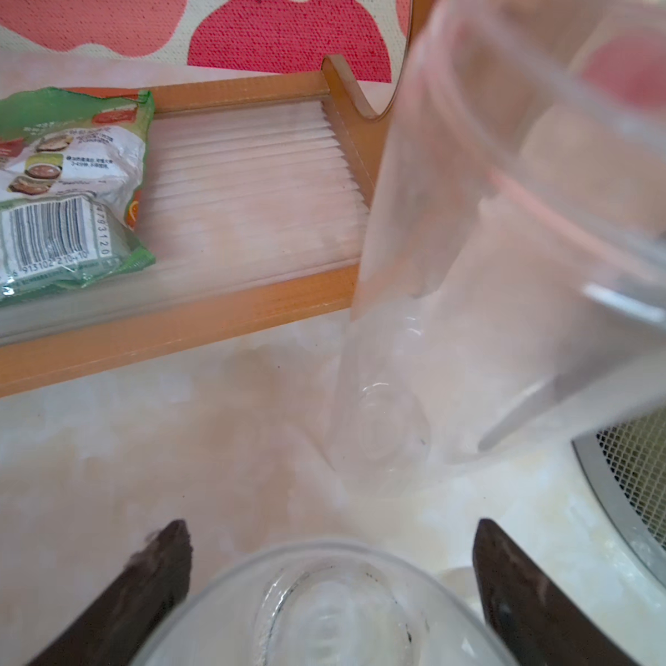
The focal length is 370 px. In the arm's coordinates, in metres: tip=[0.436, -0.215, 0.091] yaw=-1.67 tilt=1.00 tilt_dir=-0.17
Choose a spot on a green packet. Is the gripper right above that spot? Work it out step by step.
Green packet: pixel (20, 218)
Going straight down, the gripper lands at: (315, 545)
Error right in the picture: about -0.139 m
Error up in the picture: about 0.121 m
Picture right, in the arm's axes = (cos(yaw), sin(yaw)) = (cos(-1.67), sin(-1.67)) = (-0.099, -0.995)
Picture up, in the arm's axes = (-sin(yaw), cos(yaw)) = (0.995, -0.099)
Move = error right * picture right + error up * picture up = -0.139 * (-0.099, -0.995) + 0.121 * (0.995, -0.099) = (0.134, 0.126) m
New position = tip + move = (0.436, -0.215) + (0.134, 0.126) = (0.570, -0.089) m
Distance to move = sqrt(0.134^2 + 0.126^2) = 0.184 m
Lined up (within 0.02 m)? 0.184 >= 0.02, so no
